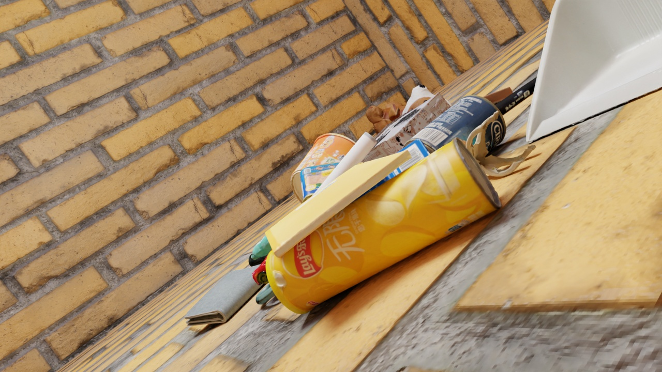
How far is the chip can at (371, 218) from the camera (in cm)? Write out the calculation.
Edges: (275, 295), (483, 170)
Actual size across the view ~ 22.0 cm
Size in pixels = sqrt((483 - 275)**2 + (295 - 170)**2) = 243 px
Focal length ~ 470 px
Depth = focal length * actual size / size in pixels = 470 * 22.0 / 243 = 42.6 cm
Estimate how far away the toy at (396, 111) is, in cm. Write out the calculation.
Edges: (370, 122), (425, 86)
Actual size across the view ~ 14.7 cm
Size in pixels = sqrt((425 - 370)**2 + (122 - 86)**2) = 66 px
Depth = focal length * actual size / size in pixels = 470 * 14.7 / 66 = 104.7 cm
